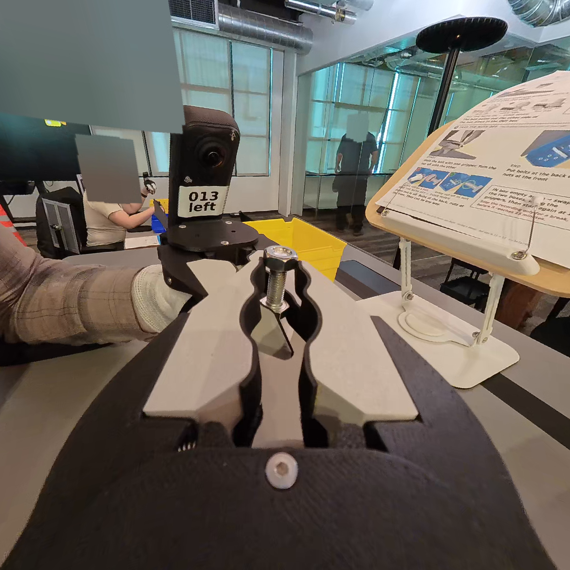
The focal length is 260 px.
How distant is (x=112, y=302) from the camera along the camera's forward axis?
11.34 inches

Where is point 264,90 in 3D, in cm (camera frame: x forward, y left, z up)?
(484.6, 37.3, 352.5)

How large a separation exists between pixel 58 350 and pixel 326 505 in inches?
17.38

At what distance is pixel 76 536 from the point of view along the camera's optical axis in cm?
4.1

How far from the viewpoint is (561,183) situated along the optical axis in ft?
1.00

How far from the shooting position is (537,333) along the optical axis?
1460mm

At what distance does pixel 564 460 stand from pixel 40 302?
59.3 centimetres

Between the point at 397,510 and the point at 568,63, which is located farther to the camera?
the point at 568,63

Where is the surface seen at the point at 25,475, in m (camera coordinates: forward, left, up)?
(0.229, 0.231, -0.169)

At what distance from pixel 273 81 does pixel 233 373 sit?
602.3 cm

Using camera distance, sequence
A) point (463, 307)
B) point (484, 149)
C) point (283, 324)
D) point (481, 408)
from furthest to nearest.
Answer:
point (463, 307), point (484, 149), point (481, 408), point (283, 324)

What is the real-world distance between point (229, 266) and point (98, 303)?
0.691ft

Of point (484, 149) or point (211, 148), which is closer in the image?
point (211, 148)

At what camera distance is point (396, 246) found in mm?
4214

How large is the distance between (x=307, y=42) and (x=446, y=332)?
17.351ft

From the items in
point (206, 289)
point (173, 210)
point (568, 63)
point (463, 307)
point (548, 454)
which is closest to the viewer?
point (206, 289)

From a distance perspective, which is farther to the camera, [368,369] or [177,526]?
[368,369]

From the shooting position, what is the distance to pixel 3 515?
204 mm

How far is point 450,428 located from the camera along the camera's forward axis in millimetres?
61

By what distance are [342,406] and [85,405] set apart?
1.136ft

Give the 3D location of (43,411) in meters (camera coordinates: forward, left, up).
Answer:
(0.283, 0.265, -0.138)

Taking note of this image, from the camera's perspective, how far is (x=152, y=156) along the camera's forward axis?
14.830ft

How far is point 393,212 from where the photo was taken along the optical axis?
1.356ft
